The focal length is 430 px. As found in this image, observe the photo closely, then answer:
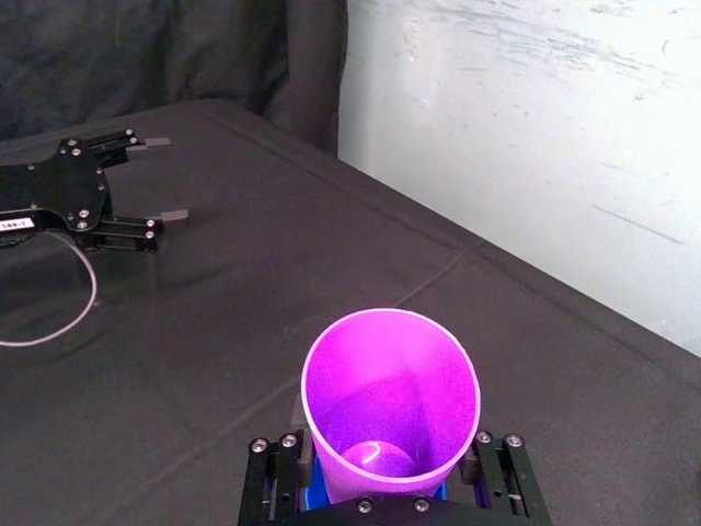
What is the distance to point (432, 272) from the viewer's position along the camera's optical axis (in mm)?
439

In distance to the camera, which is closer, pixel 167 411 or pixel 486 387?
pixel 167 411

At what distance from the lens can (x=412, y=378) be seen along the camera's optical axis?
0.176 m

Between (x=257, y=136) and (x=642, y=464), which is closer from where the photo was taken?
(x=642, y=464)

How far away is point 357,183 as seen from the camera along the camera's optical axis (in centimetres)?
56.8

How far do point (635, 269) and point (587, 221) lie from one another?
97 mm

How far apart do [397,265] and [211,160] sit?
325 millimetres

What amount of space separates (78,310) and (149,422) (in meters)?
0.145

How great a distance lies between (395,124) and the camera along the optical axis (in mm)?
878

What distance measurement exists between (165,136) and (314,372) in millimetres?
616

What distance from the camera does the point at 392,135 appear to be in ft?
2.950

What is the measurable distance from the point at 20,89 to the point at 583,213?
85.4 cm

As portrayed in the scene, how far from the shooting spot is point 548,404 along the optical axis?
12.87 inches

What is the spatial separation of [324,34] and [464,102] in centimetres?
27.0

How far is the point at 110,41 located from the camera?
2.100ft

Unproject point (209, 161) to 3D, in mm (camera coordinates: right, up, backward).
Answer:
(-203, 151, -601)

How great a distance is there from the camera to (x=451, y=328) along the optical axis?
383 millimetres

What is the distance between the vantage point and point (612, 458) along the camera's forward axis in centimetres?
29.6

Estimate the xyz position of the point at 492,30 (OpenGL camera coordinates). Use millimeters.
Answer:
(209, 364, -650)

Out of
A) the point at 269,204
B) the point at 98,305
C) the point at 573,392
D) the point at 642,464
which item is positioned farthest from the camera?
the point at 269,204

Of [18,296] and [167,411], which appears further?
[18,296]

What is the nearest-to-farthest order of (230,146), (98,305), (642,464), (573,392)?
(642,464) → (573,392) → (98,305) → (230,146)

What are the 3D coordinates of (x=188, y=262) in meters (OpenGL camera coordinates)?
(-0.168, 0.008, -0.436)
